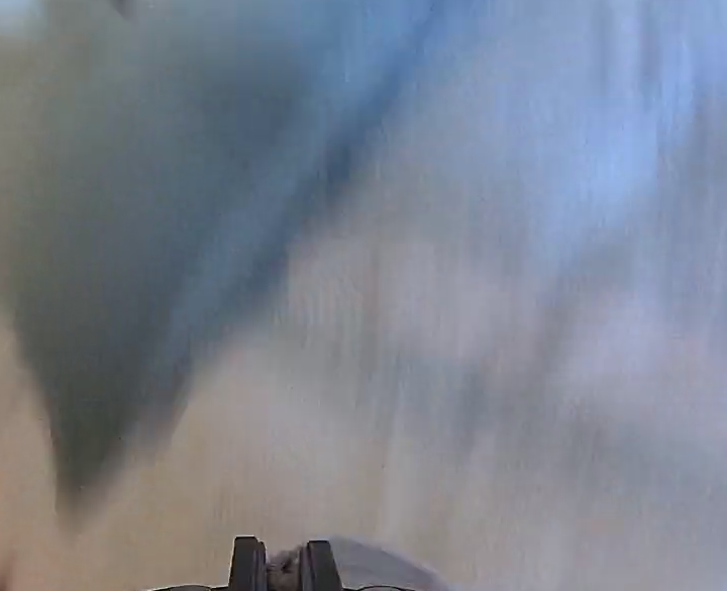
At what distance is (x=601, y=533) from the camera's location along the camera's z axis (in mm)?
214

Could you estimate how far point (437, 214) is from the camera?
0.37m

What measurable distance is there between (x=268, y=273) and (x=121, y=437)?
139mm

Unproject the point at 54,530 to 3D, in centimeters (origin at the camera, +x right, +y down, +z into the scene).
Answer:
(-19.7, 14.9, 43.4)

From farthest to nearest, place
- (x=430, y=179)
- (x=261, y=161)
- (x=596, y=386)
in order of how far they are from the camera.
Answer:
(x=261, y=161), (x=430, y=179), (x=596, y=386)

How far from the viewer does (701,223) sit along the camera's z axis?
264 millimetres

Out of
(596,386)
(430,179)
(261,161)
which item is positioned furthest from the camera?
(261,161)

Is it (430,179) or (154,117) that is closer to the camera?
(430,179)

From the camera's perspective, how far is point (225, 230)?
0.47 meters

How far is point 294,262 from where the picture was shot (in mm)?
432

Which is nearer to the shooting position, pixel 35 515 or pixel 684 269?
pixel 684 269

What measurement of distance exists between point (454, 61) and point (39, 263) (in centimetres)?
31.3

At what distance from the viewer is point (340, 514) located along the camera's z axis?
0.975 ft

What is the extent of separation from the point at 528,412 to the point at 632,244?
0.08m

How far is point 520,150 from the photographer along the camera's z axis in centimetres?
35.5

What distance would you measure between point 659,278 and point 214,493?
230 millimetres

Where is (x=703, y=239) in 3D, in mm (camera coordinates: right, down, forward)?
(127, -23, 260)

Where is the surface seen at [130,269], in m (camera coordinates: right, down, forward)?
(-0.148, -0.018, 0.465)

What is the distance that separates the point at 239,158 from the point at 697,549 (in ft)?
1.19

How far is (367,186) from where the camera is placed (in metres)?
0.42

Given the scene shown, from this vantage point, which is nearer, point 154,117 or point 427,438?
point 427,438

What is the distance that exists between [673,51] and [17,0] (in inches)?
71.97

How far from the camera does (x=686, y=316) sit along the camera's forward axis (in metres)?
0.24
